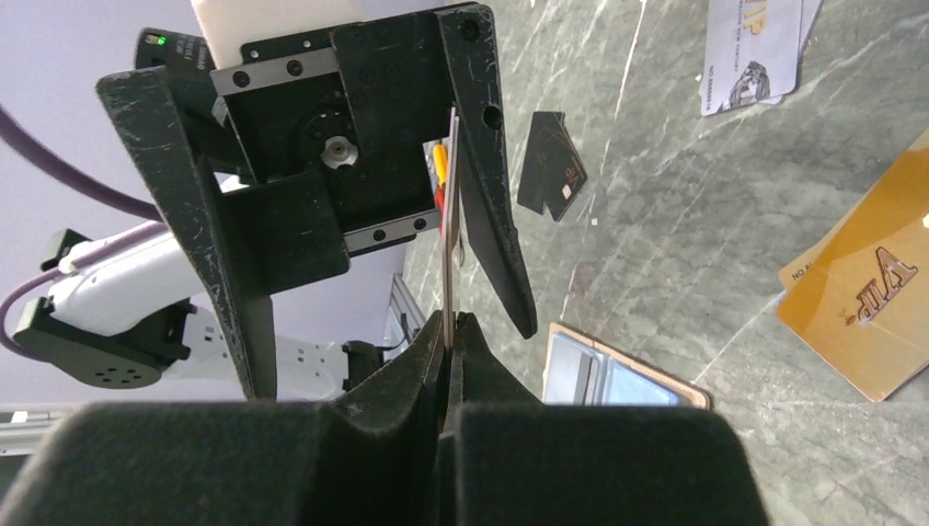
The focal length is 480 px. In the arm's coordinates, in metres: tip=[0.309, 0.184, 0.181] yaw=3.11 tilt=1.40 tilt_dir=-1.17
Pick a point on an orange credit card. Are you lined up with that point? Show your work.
Orange credit card: at (856, 304)
Going straight down, the gripper lands at: (805, 336)
Gap right in the image ≈ 0.024 m
Gap up in the image ≈ 0.012 m
Image right, in the arm's axes = (cos(yaw), sin(yaw)) = (cos(3.11), sin(3.11)) = (-1.000, 0.032)
Image up, in the arm's axes = (-sin(yaw), cos(yaw)) = (-0.032, -1.000)
Move = gap right × image right + gap up × image up = 0.024 × (-1.000, 0.032) + 0.012 × (-0.032, -1.000) = (-0.024, -0.011) m
New position = tip + move = (0.309, 0.184) + (-0.024, -0.011) = (0.285, 0.173) m
Distance to move = √((-0.024)² + (-0.011)²) = 0.026 m
Lined up (within 0.02 m)? 0.026 ≥ 0.02, so no
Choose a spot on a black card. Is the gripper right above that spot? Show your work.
Black card: at (552, 178)
Going straight down, the gripper lands at: (805, 336)
Gap right in the image ≈ -0.193 m
Gap up in the image ≈ 0.153 m
Image right, in the arm's axes = (cos(yaw), sin(yaw)) = (cos(3.11), sin(3.11)) = (-1.000, 0.032)
Image up, in the arm's axes = (-sin(yaw), cos(yaw)) = (-0.032, -1.000)
Move = gap right × image right + gap up × image up = -0.193 × (-1.000, 0.032) + 0.153 × (-0.032, -1.000) = (0.188, -0.159) m
New position = tip + move = (0.309, 0.184) + (0.188, -0.159) = (0.497, 0.025) m
Distance to move = √(0.188² + (-0.159)²) = 0.246 m
Lined up (within 0.02 m)? 0.246 ≥ 0.02, so no
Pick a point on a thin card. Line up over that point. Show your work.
Thin card: at (753, 27)
Going straight down, the gripper lands at: (805, 336)
Gap right in the image ≈ 0.003 m
Gap up in the image ≈ 0.160 m
Image right, in the arm's axes = (cos(yaw), sin(yaw)) = (cos(3.11), sin(3.11)) = (-1.000, 0.032)
Image up, in the arm's axes = (-sin(yaw), cos(yaw)) = (-0.032, -1.000)
Move = gap right × image right + gap up × image up = 0.003 × (-1.000, 0.032) + 0.160 × (-0.032, -1.000) = (-0.008, -0.160) m
New position = tip + move = (0.309, 0.184) + (-0.008, -0.160) = (0.301, 0.024) m
Distance to move = √((-0.008)² + (-0.160)²) = 0.160 m
Already lined up (within 0.02 m)? 0.160 ≥ 0.02, so no
